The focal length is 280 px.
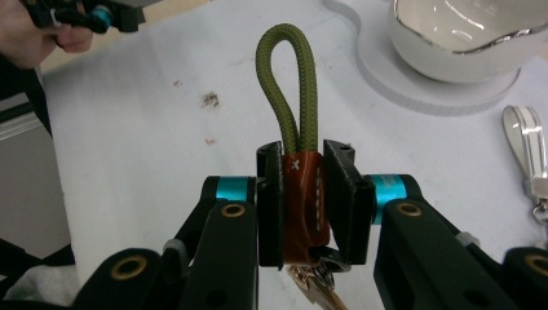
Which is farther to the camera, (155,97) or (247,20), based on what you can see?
(247,20)

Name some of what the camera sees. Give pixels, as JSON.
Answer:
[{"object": "olive cord keychain", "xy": [294, 97]}]

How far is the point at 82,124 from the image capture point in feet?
1.020

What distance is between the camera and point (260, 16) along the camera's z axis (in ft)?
1.257

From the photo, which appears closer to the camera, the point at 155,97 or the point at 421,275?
the point at 421,275

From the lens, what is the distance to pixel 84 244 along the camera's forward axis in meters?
0.241

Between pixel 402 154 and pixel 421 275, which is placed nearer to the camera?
pixel 421 275

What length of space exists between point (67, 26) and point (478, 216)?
40.2 centimetres

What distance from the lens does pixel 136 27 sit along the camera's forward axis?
0.802 feet

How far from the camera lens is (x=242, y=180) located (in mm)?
84

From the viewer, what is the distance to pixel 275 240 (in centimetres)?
7.8

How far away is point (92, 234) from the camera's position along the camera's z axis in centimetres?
24.6

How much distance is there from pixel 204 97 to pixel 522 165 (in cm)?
31.4

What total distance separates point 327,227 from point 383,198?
22mm

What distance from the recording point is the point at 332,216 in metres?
0.088

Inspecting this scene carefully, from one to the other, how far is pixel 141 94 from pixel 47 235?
974 mm

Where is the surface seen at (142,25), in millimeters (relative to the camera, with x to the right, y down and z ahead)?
(-195, -193, 416)

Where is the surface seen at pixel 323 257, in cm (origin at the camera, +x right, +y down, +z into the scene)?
(1.6, 3.2, 8.7)
